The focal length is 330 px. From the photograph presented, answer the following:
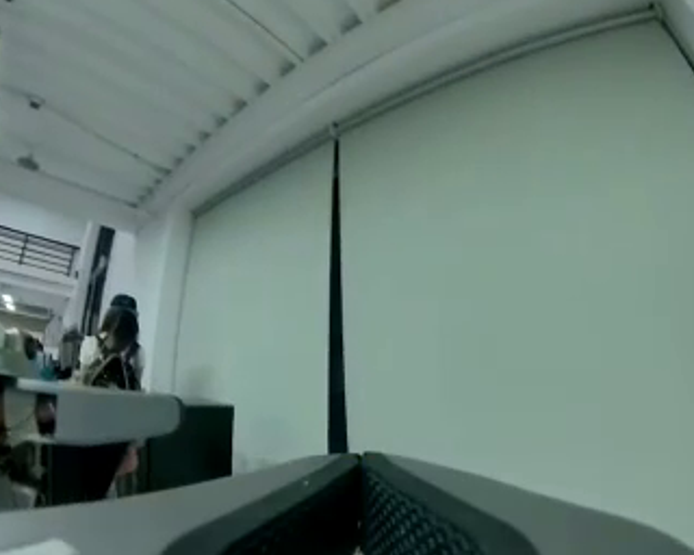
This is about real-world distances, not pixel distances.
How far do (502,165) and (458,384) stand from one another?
0.857 meters

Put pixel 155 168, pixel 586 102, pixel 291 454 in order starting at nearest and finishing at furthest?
pixel 586 102, pixel 291 454, pixel 155 168

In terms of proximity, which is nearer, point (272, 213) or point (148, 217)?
point (272, 213)

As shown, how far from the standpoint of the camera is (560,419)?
0.853 metres

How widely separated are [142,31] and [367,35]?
1.243 metres

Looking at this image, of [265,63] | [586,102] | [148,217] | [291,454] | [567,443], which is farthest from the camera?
[148,217]

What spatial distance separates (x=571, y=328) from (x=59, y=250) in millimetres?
8217

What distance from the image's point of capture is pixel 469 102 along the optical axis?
130.6cm

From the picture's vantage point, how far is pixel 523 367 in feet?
3.179

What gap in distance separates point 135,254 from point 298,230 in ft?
8.079

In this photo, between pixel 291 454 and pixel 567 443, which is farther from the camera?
pixel 291 454

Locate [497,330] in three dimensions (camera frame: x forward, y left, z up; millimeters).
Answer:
(1057, -525, -184)

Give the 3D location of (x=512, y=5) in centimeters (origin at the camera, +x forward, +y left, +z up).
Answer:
(100.9, -65.9, 111.8)

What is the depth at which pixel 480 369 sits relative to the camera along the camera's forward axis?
41.96 inches

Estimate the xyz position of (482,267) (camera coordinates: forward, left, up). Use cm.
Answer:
(113.8, -49.8, 3.8)

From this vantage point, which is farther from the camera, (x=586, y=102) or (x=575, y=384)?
(x=586, y=102)

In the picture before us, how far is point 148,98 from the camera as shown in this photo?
1.877 meters

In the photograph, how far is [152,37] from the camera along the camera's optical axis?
1.449 metres

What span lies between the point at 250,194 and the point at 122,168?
141.6cm

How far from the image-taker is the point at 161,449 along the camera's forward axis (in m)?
1.031

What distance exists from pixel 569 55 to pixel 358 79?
0.977 m

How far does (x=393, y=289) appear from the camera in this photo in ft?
4.520

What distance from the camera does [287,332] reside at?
68.17 inches
